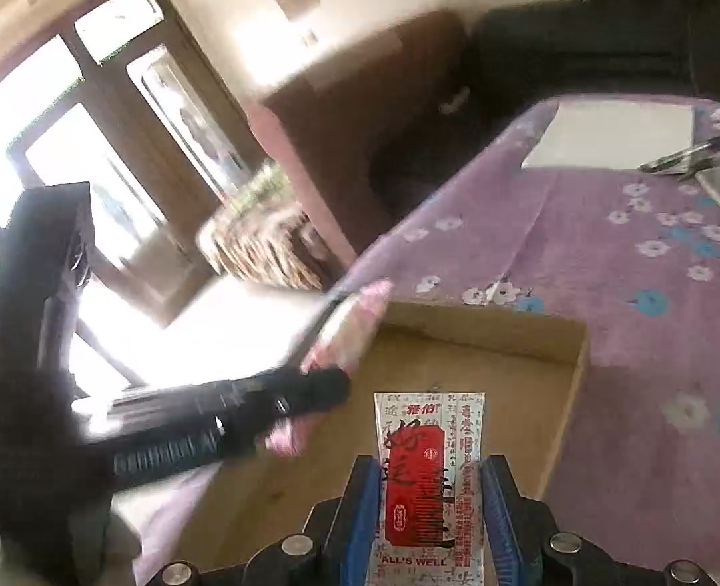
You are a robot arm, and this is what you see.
From the camera, how far is the spot at column 614, row 185, in centimetres?
32.6 cm

Would you say the spot at column 626, row 266 sits under 15 cm away from the camera?
No

Of the two, the spot at column 517, row 512 and the spot at column 421, row 511, which is closest to the camera?
The spot at column 517, row 512

How far into the scene is the spot at column 631, row 457, counting from the camera, in centimetres?
16.1 cm

